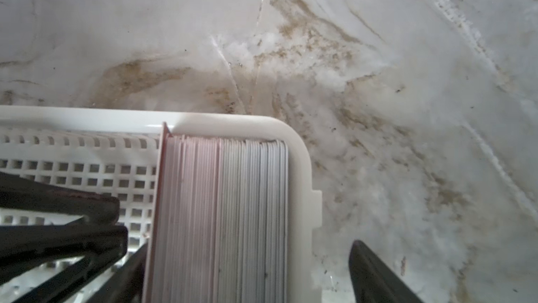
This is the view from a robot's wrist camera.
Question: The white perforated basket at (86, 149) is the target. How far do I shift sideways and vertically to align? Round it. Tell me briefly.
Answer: The offset is 0.10 m left and 0.01 m up.

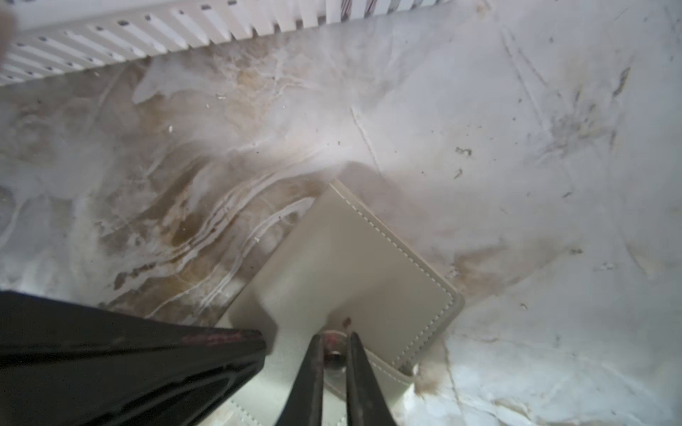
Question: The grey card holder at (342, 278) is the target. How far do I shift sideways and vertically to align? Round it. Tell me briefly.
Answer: The offset is 0.00 m right and 0.02 m up.

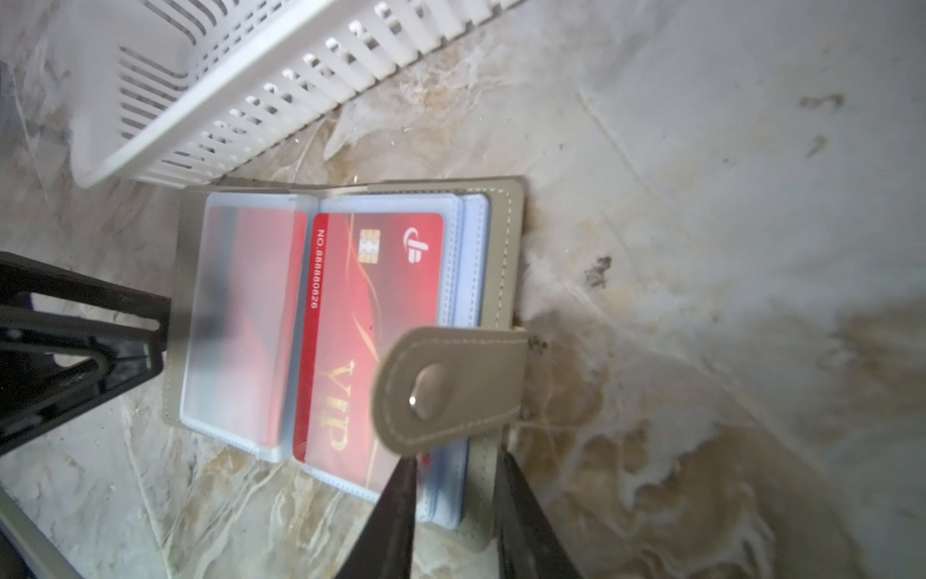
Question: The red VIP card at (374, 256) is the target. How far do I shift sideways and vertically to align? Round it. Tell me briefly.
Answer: The offset is 0.03 m left and 0.05 m up.

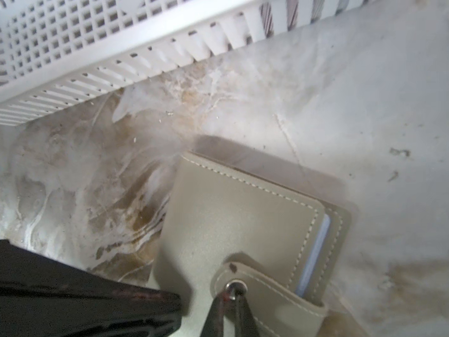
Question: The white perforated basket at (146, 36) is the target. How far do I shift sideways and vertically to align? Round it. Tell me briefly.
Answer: The offset is 0.03 m left and 0.10 m up.

